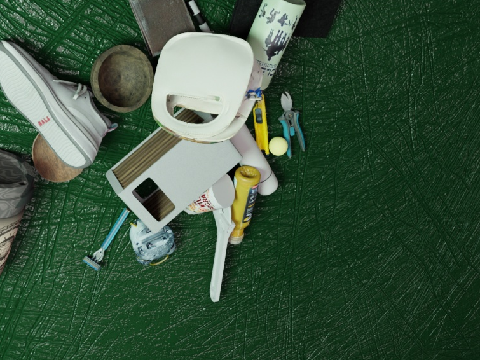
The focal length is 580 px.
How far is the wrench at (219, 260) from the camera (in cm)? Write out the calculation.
Edge pixels: (222, 208), (218, 300)
Physical size parallel to the image plane ≈ 20.4 cm
Size in the image = √((222 - 218)² + (300 - 208)²) = 92 px
Depth = focal length · physical size / size in the image = 580 · 20.4 / 92 = 128.6 cm
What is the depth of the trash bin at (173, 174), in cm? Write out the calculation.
Edge pixels: (138, 218), (229, 141)
Physical size parallel to the image plane ≈ 23.5 cm
Size in the image = √((229 - 138)² + (218 - 141)²) = 119 px
Depth = focal length · physical size / size in the image = 580 · 23.5 / 119 = 114.5 cm
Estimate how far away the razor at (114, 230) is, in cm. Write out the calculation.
Edge pixels: (129, 210), (86, 264)
Physical size parallel to the image plane ≈ 14.2 cm
Size in the image = √((129 - 86)² + (264 - 210)²) = 69 px
Depth = focal length · physical size / size in the image = 580 · 14.2 / 69 = 119.4 cm
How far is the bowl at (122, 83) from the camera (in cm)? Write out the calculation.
Edge pixels: (122, 44), (122, 113)
Physical size parallel to the image plane ≈ 12.7 cm
Size in the image = 113 - 44 = 69 px
Depth = focal length · physical size / size in the image = 580 · 12.7 / 69 = 106.8 cm
